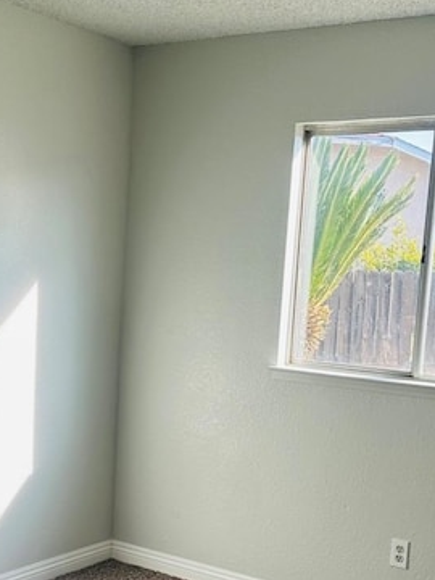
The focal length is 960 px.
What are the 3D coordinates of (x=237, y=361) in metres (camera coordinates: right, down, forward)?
(0.09, 0.31, 4.16)

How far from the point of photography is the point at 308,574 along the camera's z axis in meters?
3.93

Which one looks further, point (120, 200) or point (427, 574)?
point (120, 200)

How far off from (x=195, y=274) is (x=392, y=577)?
1534 millimetres

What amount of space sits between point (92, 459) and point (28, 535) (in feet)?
1.66

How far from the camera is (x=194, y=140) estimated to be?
4.29m

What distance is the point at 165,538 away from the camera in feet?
14.3

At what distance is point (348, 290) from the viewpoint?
3979 millimetres

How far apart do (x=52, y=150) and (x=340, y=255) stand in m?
1.27

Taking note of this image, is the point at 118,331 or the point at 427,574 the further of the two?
the point at 118,331

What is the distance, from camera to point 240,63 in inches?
164

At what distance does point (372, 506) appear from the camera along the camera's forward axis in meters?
3.78

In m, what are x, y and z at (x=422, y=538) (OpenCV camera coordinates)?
(0.79, 0.96, 3.66)

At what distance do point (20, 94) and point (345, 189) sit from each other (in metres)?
1.36

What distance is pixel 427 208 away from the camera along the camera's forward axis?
3777 millimetres

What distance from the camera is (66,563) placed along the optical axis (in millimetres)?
4229

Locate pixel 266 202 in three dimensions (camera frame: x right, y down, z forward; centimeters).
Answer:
(20, -36, 409)

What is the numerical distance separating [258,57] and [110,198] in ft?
2.93

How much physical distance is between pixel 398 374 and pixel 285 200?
33.6 inches

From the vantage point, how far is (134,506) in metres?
4.45
